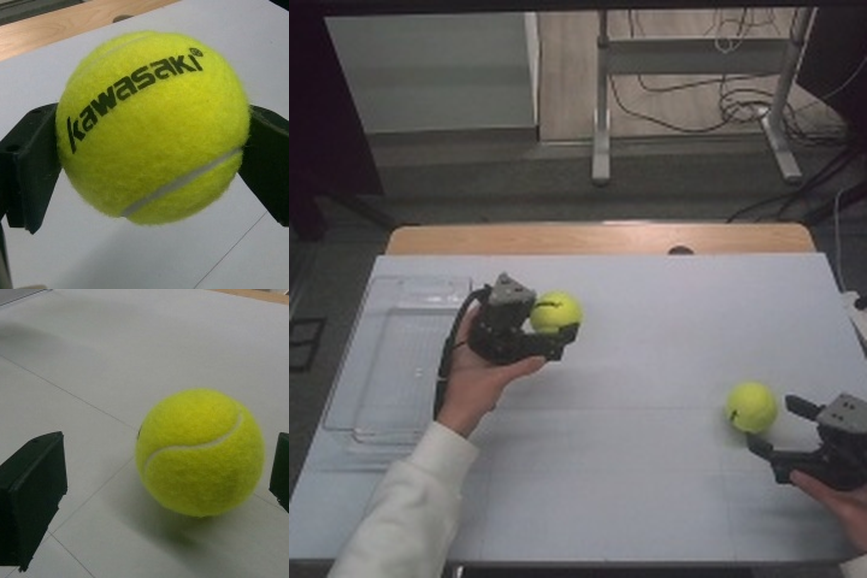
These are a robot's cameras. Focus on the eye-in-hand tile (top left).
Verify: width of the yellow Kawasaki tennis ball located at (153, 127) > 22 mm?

Yes.

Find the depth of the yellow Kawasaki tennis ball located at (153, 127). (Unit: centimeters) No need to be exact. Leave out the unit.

6

